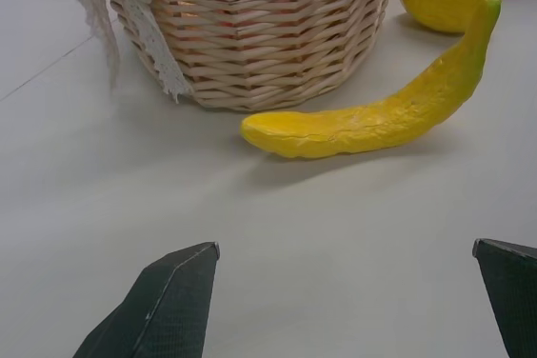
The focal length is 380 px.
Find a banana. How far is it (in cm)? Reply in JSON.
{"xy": [382, 115], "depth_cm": 22.9}
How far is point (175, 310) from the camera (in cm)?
7.0
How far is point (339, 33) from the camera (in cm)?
23.7
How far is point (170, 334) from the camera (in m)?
0.068
